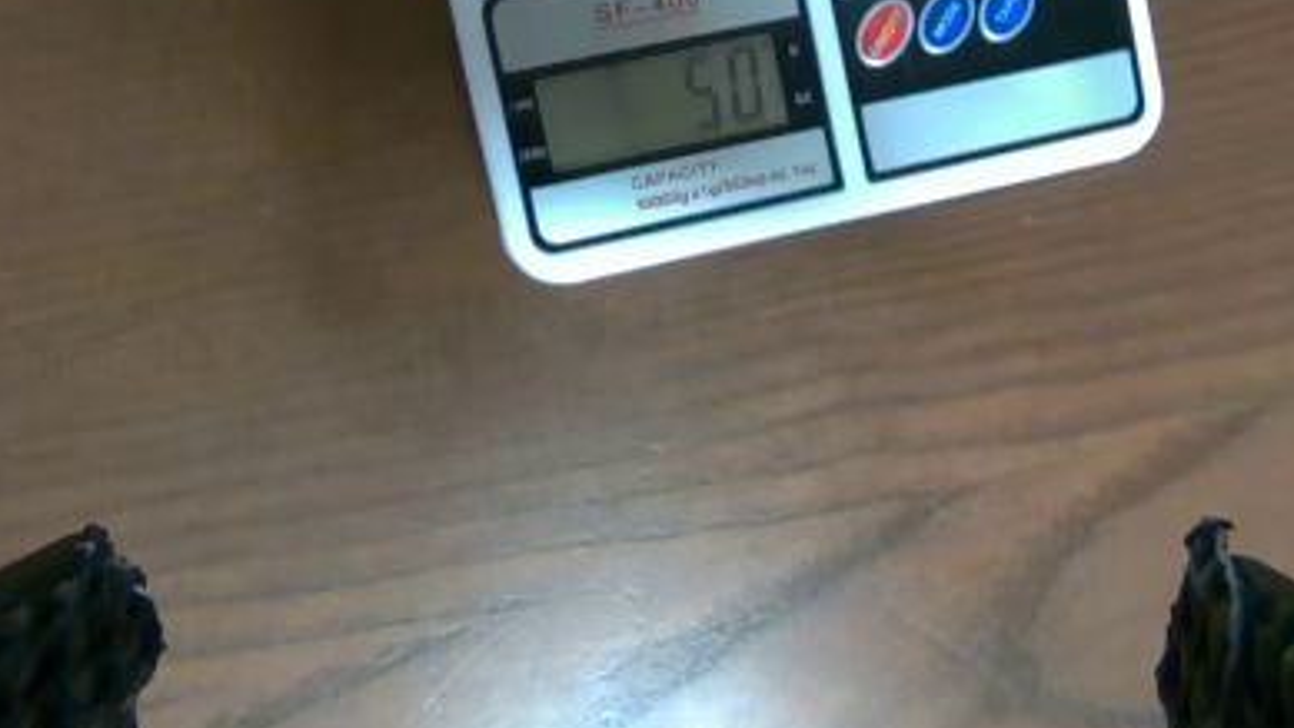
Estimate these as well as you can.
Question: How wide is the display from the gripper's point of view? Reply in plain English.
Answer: That'd be about 2.0 centimetres.

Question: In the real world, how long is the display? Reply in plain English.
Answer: Approximately 5.1 centimetres.

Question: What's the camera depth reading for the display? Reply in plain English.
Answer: 22.6 centimetres.

